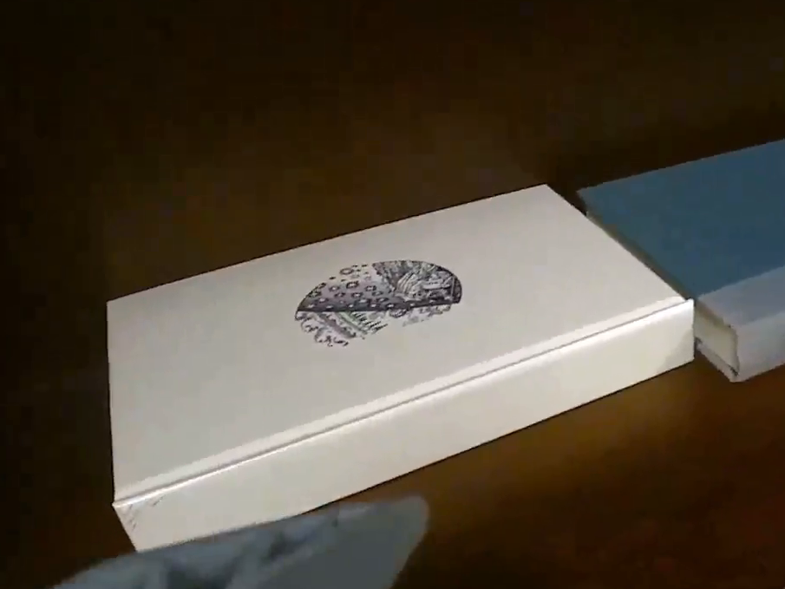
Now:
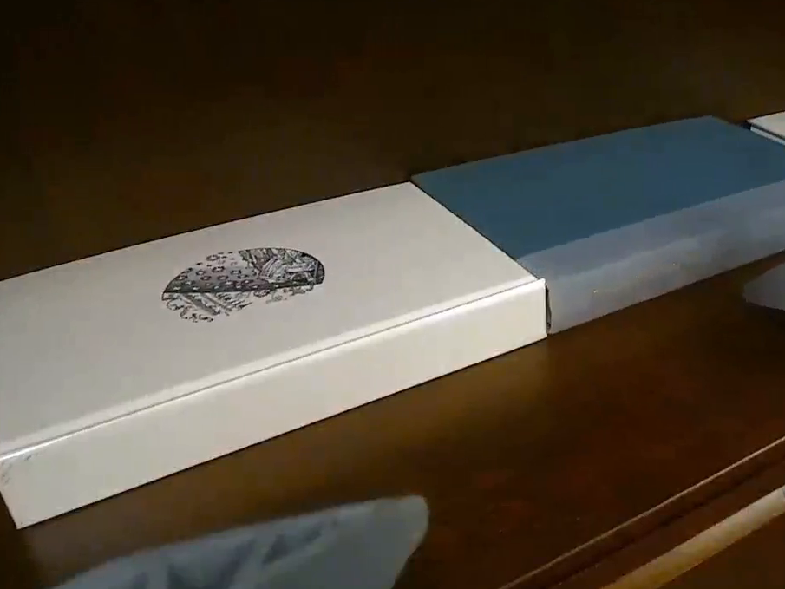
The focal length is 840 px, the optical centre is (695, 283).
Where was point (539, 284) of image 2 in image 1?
[687, 306]
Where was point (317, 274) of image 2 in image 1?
[454, 292]
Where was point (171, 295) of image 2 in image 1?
[304, 314]
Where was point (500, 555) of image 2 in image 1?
out of view
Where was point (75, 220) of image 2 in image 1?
[204, 231]
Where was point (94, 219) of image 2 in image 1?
[225, 230]
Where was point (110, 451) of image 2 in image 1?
[244, 490]
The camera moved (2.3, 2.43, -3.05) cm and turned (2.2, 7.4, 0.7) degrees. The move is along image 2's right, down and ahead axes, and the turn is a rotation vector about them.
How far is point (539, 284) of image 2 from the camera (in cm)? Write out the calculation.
Match in image 1: (687, 306)
Lens distortion: small
With the camera's turn undone = (687, 306) rotated by (-2.2, -7.4, -0.7) degrees = (578, 340)
Parallax in y = 340 - 284 = 56 px
Pixels from centre = 340 - 283 = 57 px
Depth = (focal length * move down - pixels from centre * move ahead) / parallax = (840 * 2.43 - 57 * (-3.05)) / 56 = (2041.2 - (-173.85)) / 56 = 2215.05 / 56 = 39.6 cm
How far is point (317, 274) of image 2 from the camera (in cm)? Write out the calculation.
Match in image 1: (454, 292)
Lens distortion: too large to triangulate
Depth by eye ~ 39.2 cm
